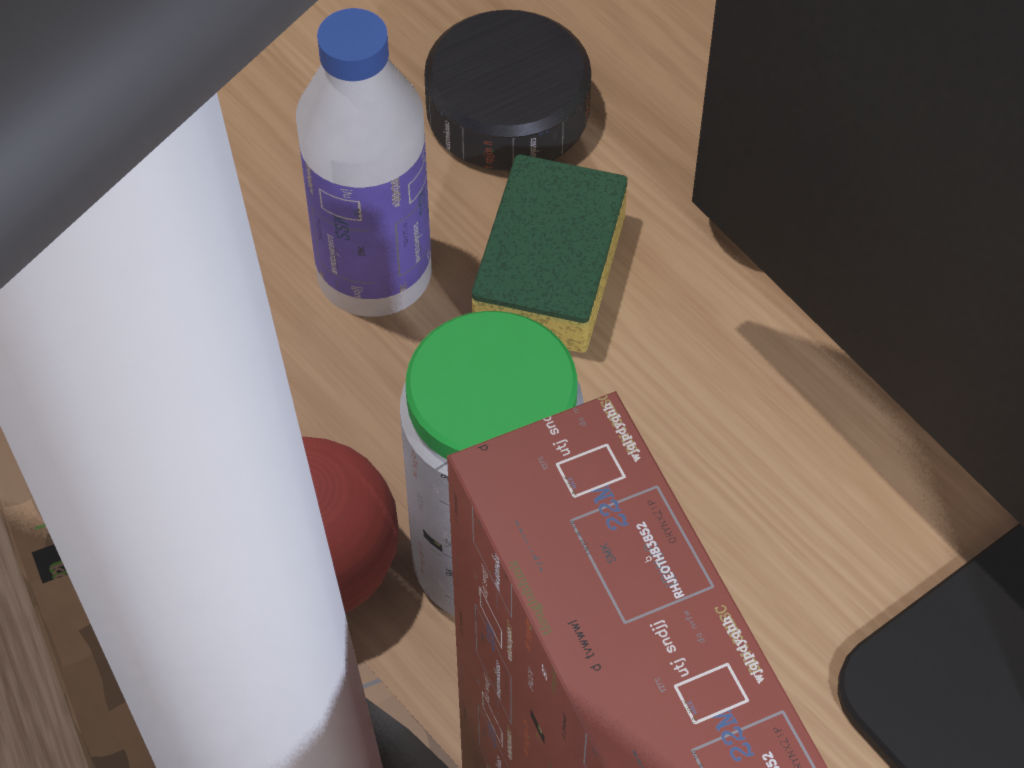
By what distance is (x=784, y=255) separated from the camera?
0.905 meters

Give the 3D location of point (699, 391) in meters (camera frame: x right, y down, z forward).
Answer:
(0.089, 0.004, 0.998)

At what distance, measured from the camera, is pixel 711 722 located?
1.939 ft

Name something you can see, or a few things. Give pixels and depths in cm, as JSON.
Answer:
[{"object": "bottle", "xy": [364, 170], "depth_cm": 92.5}]

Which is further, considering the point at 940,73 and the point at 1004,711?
the point at 1004,711

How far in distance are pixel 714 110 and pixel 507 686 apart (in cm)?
31.0

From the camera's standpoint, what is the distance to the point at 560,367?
0.827 m

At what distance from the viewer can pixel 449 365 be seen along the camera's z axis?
827 mm

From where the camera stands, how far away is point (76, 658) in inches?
36.35

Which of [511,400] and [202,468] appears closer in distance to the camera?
[202,468]

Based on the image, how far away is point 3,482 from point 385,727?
0.984ft

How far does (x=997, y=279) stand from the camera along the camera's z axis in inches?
30.67

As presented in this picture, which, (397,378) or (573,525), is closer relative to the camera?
(573,525)

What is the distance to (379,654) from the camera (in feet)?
3.032

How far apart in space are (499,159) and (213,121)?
62.2 cm

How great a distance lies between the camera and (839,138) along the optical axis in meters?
0.818

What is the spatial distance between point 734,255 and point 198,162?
633 millimetres

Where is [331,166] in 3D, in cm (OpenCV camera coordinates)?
(-8.0, -9.6, 92.6)
